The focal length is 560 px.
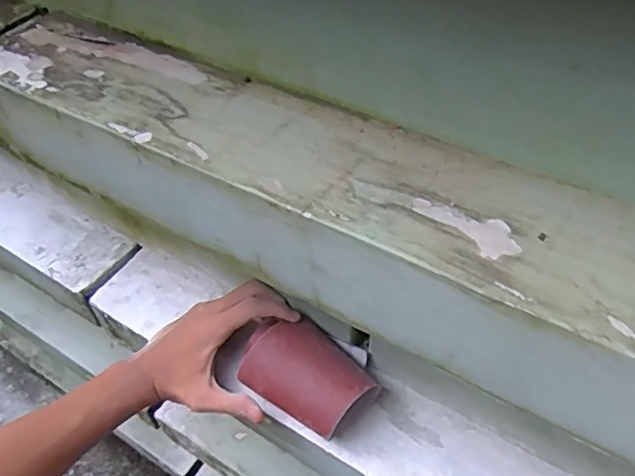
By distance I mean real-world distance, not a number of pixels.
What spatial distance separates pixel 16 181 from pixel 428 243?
64.0cm

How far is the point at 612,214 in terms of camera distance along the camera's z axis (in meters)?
0.272

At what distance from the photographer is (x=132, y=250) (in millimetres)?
644

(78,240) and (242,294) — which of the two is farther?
(78,240)

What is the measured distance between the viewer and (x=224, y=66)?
369 millimetres

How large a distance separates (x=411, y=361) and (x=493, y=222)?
266mm

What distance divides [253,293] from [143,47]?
22.6 centimetres

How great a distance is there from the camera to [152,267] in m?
0.625

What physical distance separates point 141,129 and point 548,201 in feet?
0.759

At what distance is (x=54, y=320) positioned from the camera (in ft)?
3.128

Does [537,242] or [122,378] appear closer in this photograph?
[537,242]

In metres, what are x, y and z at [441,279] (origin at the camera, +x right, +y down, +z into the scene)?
(0.056, 0.019, 0.254)

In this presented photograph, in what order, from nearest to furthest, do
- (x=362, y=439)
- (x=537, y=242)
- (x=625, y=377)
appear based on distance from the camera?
(x=625, y=377)
(x=537, y=242)
(x=362, y=439)

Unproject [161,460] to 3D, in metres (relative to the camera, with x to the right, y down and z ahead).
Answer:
(-0.288, 0.413, 1.043)

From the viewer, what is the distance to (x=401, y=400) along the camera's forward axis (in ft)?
1.679

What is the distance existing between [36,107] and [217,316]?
22.9 centimetres

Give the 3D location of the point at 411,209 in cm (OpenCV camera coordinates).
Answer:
(4.7, -1.4, 28.0)

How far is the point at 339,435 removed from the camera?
1.633ft

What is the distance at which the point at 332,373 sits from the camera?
1.552 ft

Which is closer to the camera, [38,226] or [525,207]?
[525,207]

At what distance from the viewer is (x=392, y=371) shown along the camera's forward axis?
51.7cm

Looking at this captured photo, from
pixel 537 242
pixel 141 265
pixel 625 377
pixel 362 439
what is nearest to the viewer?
pixel 625 377

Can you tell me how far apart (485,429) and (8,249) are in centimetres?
56.2
